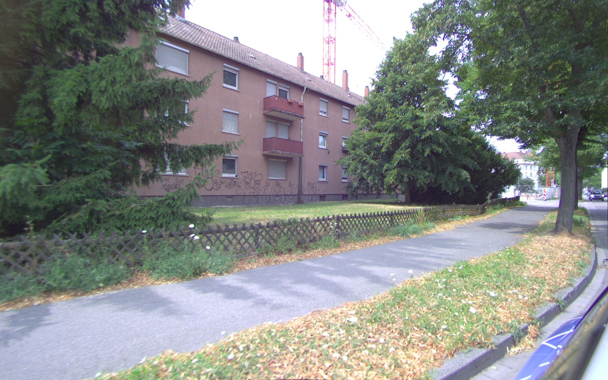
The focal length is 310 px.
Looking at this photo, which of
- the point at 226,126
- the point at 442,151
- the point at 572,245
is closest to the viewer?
the point at 572,245

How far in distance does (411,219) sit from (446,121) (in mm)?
13171

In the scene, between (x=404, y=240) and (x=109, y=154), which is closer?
(x=109, y=154)

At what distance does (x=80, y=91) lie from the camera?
544cm

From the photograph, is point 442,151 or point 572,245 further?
point 442,151

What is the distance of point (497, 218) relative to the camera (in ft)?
47.9

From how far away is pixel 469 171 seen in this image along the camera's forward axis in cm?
2001

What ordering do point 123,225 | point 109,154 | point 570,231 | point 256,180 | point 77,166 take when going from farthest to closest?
point 256,180
point 570,231
point 109,154
point 77,166
point 123,225

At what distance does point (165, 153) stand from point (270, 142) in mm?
12702

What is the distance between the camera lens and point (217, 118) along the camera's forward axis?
762 inches

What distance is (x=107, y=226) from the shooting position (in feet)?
17.9

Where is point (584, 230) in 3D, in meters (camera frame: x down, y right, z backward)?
(1.40, 9.49, -10.50)

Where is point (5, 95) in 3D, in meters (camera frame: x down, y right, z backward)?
(-1.83, -6.15, -6.56)

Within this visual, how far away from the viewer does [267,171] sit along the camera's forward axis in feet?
73.8

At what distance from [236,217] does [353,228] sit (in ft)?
18.1

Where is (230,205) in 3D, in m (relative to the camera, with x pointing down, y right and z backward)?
(1.18, -4.49, -20.16)

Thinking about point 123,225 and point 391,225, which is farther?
point 391,225

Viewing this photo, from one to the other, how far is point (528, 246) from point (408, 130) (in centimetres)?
1556

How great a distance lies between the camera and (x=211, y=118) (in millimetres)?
19052

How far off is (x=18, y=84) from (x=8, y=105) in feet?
1.69

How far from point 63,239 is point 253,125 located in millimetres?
17015

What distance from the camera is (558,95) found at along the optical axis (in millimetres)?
7952

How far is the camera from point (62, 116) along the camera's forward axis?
5.72 m
